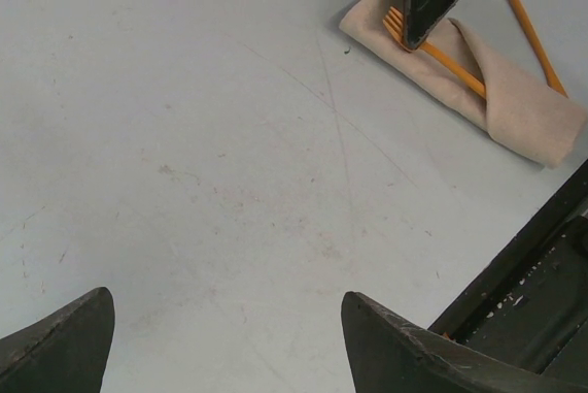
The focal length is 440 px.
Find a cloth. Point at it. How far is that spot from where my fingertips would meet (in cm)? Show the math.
Where the fingertips would meet: at (224, 302), depth ≈ 14.9 cm
Cloth: at (533, 121), depth ≈ 42.8 cm
Forward = object depth - fingertip depth = 42.8 - 14.9 = 27.9 cm
Right of the fingertips ≈ 29.9 cm
Down from the fingertips ≈ -14.3 cm
Distance = √(forward² + right² + down²) = √(27.9² + 29.9² + (-14.3)²) = 43.3 cm
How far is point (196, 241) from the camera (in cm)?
40.0
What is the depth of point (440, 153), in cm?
44.0
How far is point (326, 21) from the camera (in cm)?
48.5
